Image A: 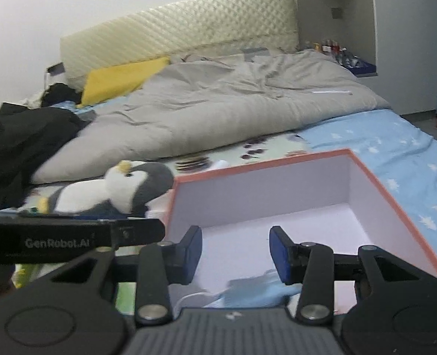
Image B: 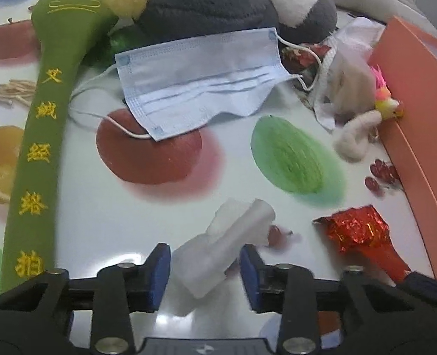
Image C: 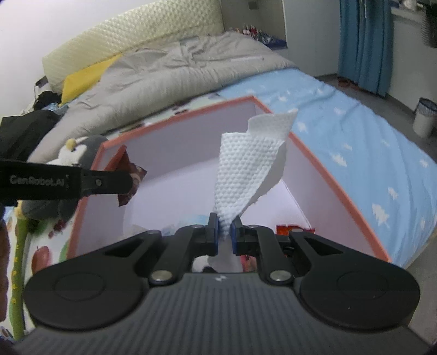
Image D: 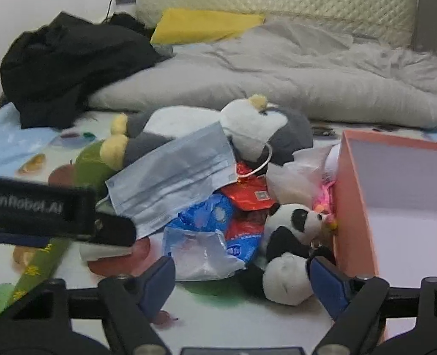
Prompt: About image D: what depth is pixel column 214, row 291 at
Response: 12.5 inches.

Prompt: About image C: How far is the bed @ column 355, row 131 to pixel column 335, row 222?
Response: 12.9 inches.

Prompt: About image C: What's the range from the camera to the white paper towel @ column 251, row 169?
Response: 5.7 inches.

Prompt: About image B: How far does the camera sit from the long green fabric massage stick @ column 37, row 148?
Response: 7.1 inches.

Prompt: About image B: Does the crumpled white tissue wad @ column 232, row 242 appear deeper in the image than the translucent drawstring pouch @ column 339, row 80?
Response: No.

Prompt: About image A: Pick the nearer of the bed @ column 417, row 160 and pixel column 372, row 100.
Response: The bed @ column 417, row 160.

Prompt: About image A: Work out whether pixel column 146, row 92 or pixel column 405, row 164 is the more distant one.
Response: Pixel column 146, row 92.

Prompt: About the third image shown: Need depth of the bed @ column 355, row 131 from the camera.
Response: 15.9 inches.

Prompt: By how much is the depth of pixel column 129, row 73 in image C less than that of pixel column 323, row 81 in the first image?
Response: 5.9 inches.

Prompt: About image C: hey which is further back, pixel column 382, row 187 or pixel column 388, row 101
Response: Pixel column 388, row 101.

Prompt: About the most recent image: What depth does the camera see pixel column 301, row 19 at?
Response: 67.7 inches.

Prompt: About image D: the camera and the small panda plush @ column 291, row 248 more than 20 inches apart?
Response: No.

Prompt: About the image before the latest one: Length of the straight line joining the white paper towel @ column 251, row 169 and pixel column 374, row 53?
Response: 83.1 inches.

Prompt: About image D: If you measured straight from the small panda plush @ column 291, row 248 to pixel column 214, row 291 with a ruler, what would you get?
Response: 3.7 inches.

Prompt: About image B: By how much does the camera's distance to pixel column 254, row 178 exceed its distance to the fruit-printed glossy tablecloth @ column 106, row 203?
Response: 1.8 inches.

